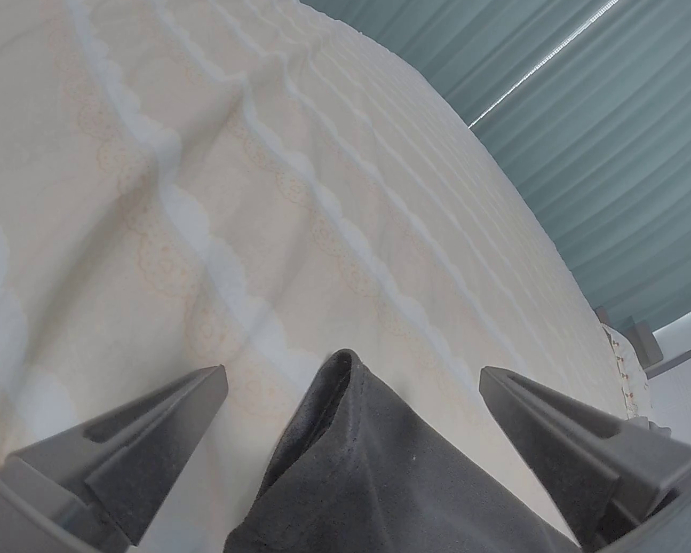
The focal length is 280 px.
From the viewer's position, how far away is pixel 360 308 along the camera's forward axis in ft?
0.469

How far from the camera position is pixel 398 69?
0.621 metres

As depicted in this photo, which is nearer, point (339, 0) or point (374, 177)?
point (374, 177)

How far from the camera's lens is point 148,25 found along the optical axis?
12.7 centimetres

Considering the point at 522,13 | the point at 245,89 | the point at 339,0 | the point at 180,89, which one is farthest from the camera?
the point at 339,0

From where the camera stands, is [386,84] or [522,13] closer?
[386,84]

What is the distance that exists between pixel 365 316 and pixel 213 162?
10.9 cm

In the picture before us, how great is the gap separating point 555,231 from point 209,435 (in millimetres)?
1633

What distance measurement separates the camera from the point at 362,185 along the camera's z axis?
196mm

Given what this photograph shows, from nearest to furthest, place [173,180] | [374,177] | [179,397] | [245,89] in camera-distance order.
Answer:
[179,397]
[173,180]
[245,89]
[374,177]

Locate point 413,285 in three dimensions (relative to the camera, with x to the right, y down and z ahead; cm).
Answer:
(4.5, 0.7, 18.1)

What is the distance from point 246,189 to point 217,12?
0.248m

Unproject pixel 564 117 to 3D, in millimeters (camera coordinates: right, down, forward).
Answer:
(1046, -723, 953)

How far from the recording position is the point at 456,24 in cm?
98.7

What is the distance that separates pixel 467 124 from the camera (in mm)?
1218

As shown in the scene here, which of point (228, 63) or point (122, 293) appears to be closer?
point (122, 293)

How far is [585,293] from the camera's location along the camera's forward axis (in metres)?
1.260

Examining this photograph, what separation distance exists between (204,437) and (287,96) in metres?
0.228

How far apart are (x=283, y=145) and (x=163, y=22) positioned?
0.525ft

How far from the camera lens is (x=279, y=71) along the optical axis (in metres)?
0.199

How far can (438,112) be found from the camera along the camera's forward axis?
62.1cm

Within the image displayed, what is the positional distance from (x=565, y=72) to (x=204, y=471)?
64.82 inches

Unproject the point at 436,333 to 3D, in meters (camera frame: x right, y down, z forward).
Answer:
(0.059, 0.038, 0.175)
